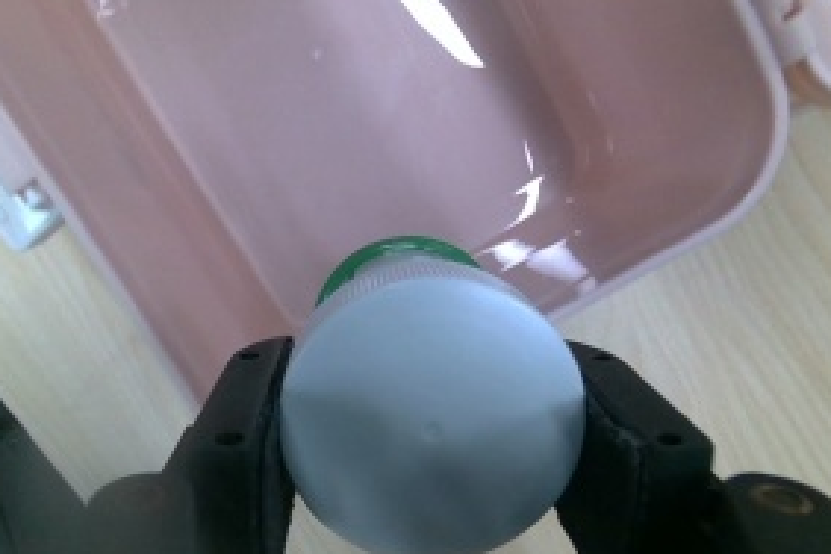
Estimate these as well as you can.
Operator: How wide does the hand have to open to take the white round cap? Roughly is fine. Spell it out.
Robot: forty-one millimetres
